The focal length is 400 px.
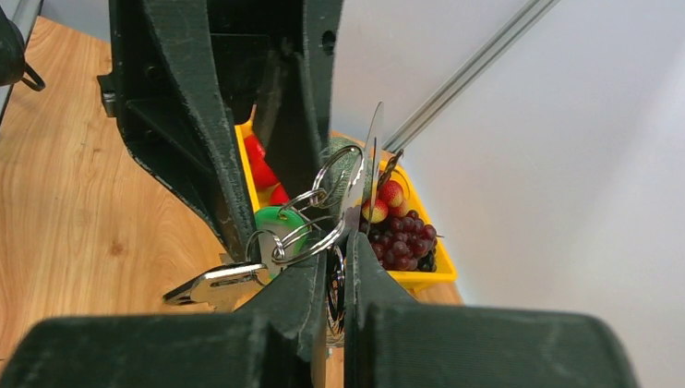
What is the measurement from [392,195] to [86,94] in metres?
0.43

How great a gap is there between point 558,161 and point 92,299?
2.318 ft

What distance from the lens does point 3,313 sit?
0.30m

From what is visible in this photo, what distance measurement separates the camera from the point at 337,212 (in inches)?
5.75

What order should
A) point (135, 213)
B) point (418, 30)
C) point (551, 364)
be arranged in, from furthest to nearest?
point (418, 30), point (135, 213), point (551, 364)

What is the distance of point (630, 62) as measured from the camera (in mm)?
637

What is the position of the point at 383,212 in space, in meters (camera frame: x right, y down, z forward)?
(0.060, 0.027, 0.585)

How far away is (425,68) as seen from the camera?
0.83 metres

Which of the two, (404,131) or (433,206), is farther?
(404,131)

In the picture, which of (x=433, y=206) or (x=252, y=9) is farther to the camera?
(x=433, y=206)

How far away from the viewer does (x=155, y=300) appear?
0.38 m

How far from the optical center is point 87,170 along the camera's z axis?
1.389 ft

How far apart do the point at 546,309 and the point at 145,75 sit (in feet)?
2.28

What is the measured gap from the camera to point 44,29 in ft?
1.67

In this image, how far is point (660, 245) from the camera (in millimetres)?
559

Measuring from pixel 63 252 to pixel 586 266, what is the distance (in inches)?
27.41

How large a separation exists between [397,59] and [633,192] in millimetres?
467

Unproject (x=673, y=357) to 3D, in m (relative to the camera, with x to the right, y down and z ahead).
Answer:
(0.437, 0.215, 0.524)

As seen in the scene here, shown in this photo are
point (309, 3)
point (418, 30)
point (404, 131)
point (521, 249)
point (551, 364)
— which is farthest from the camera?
point (404, 131)

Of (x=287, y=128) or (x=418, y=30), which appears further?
(x=418, y=30)

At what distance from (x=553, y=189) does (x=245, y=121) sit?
643mm

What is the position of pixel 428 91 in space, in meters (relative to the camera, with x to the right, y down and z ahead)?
(0.192, -0.227, 0.885)

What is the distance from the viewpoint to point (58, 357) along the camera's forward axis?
32 millimetres
